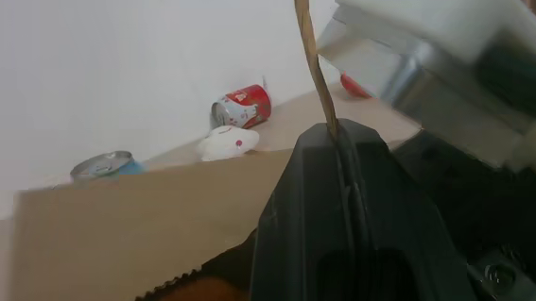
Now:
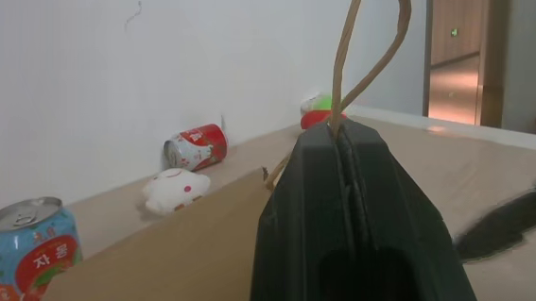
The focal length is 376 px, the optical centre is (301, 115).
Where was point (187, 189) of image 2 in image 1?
[238, 143]
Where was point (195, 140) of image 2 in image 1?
[240, 100]
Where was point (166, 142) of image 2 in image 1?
[214, 104]
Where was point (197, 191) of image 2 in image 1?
[247, 144]
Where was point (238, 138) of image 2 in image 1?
[281, 97]
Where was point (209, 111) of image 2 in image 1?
[251, 73]
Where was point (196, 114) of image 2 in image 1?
[239, 76]
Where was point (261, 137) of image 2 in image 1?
[302, 96]
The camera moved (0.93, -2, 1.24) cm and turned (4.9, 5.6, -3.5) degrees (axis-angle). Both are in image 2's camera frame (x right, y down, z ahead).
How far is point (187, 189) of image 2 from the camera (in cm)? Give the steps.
In image 1: (238, 143)
Lens distortion: small
Without the rotation = (238, 143) rotated by (-4.9, -5.6, 3.5) degrees = (196, 171)
Shift in y = 171 - 189 = -18 px
Pixels from centre = 171 - 115 = 56 px
Depth = (focal length * move down - pixels from centre * move ahead) / shift = (376 * (-2) - 56 * 1.24) / (-18) = (-752 - 69.44) / (-18) = -821.44 / (-18) = 45.6 cm
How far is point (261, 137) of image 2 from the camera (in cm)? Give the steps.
In image 1: (302, 96)
Lens distortion: small
Without the rotation = (302, 96) rotated by (-4.9, -5.6, 3.5) degrees = (265, 127)
Shift in y = 127 - 137 = -10 px
Pixels from centre = 127 - 115 = 12 px
Depth = (focal length * move down - pixels from centre * move ahead) / shift = (376 * (-2) - 12 * 1.24) / (-10) = (-752 - 14.88) / (-10) = -766.88 / (-10) = 76.7 cm
